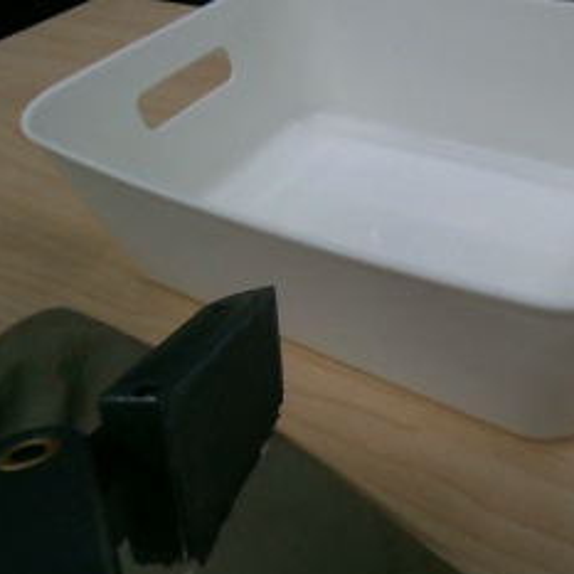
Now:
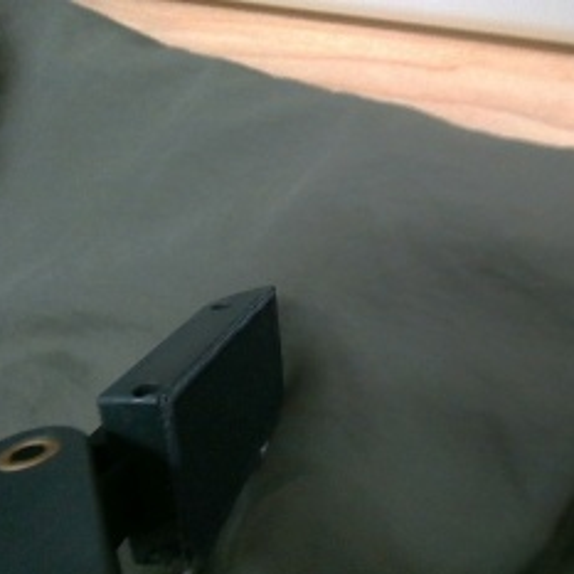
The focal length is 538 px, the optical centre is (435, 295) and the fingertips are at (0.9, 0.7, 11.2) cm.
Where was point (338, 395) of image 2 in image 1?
out of view
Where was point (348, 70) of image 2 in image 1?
[335, 414]
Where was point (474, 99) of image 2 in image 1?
[426, 467]
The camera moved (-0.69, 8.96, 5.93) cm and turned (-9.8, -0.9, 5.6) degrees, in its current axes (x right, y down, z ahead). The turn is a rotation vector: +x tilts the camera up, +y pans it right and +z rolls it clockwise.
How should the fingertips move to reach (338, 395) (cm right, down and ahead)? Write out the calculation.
Same point in image 1: out of view, so can't triangulate
Depth ≈ 10.1 cm
Right of the camera = (x - centre x) · depth / focal length = (338 - 435) · 10.1 / 538 = -1.8 cm
Down from the camera = (y - centre y) · depth / focal length = (395 - 295) · 10.1 / 538 = 1.9 cm
From the fingertips = (right, down, depth) - fingertips = (-1.8, 1.9, 10.1) - (0.9, 0.7, 11.2) = (-2.7, 1.2, -1.1) cm
Between the fingers? maybe
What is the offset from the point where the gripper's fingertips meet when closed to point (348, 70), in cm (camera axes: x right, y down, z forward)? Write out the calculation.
Same point in image 1: (335, 414)
Lens distortion: small
Corrected for the turn = (335, 414) rotated by (9.8, 0.9, -5.6) degrees = (353, 329)
Shift in y = 329 - 70 = 259 px
Pixels from centre = 329 - 295 = 34 px
Depth = (focal length · move down - pixels from centre · move ahead) / shift = (538 · 8.96 - 34 · 5.93) / 259 = (4820.48 - 201.62) / 259 = 4618.86 / 259 = 17.8 cm
Right of the camera = (x - centre x) · depth / focal length = (348 - 435) · 17.8 / 538 = -2.9 cm
Down from the camera = (y - centre y) · depth / focal length = (70 - 295) · 17.8 / 538 = -7.4 cm
From the fingertips = (right, down, depth) - fingertips = (-2.9, -7.4, 17.8) - (0.9, 0.7, 11.2) = (-3.8, -8.1, 6.6) cm
Between the fingers? no
